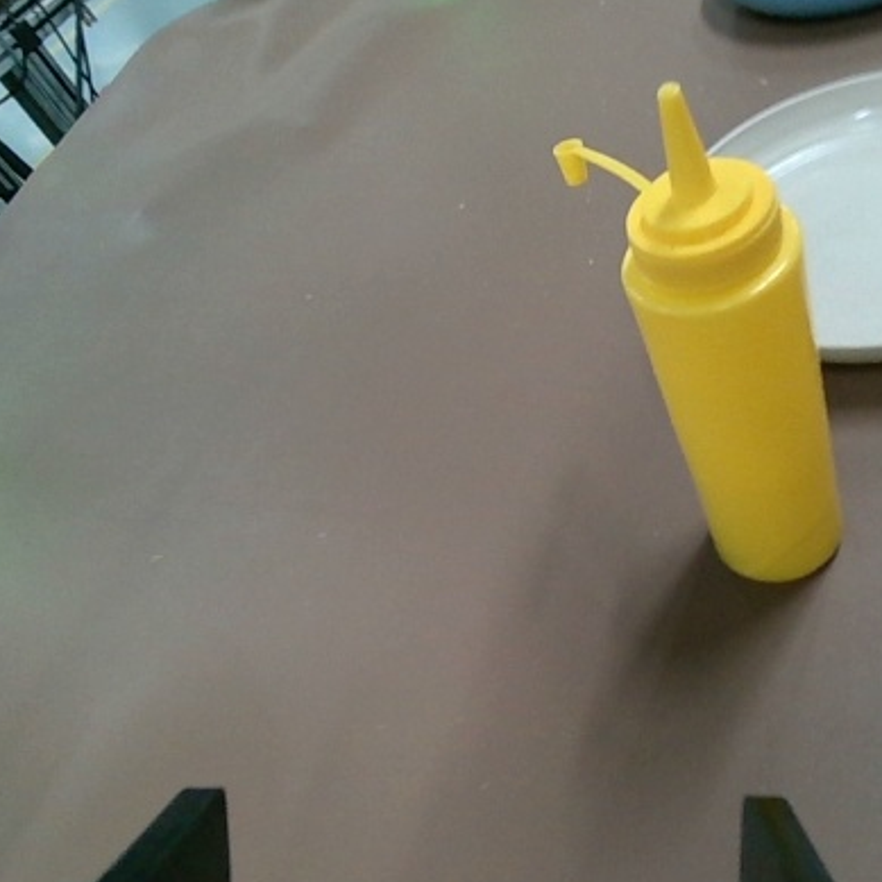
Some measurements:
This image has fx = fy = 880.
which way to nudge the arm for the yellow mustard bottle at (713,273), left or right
right
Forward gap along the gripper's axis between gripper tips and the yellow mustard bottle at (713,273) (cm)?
6.0 centimetres
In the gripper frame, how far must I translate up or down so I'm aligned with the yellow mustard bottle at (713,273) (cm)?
up by 10.7 centimetres
